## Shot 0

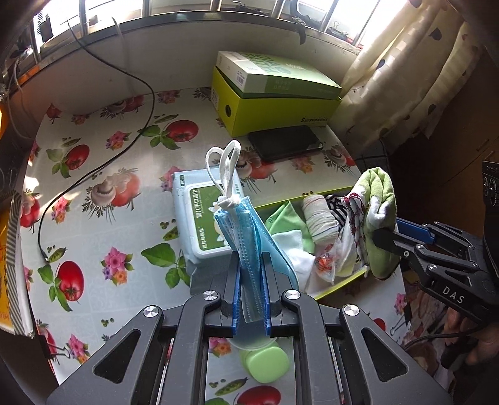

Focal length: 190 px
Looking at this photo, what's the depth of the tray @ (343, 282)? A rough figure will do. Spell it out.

ten inches

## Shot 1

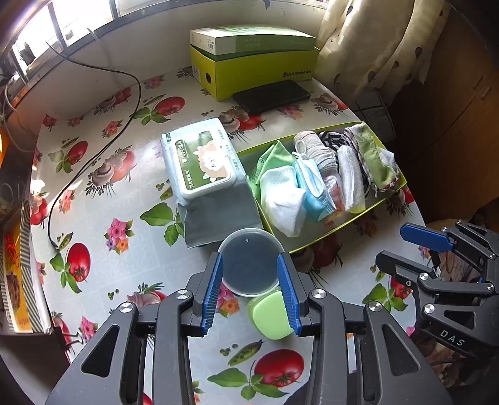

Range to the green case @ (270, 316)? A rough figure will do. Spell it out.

seven inches

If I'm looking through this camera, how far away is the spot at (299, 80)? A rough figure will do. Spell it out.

sixteen inches

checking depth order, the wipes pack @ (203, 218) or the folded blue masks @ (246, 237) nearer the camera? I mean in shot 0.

the folded blue masks

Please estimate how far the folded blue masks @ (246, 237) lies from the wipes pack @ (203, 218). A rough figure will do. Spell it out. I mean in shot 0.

five inches

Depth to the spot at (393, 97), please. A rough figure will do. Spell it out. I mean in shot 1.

twenty-three inches

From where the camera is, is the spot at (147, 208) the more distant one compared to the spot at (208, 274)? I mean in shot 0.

yes

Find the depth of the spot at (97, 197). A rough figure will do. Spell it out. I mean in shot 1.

ten inches

